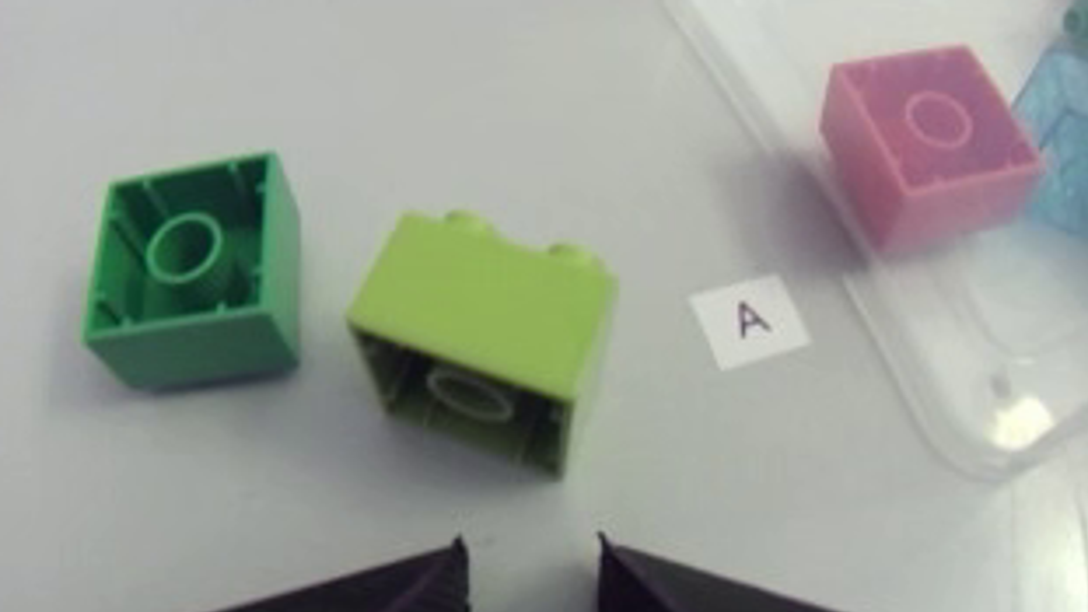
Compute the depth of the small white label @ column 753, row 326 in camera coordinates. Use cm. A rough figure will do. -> Roughly 13 cm from the viewpoint.
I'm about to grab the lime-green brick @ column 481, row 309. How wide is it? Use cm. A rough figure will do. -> 3 cm
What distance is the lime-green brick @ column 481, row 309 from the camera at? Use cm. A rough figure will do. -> Estimated at 10 cm.
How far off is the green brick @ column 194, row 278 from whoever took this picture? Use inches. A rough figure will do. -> It's about 5 in away.
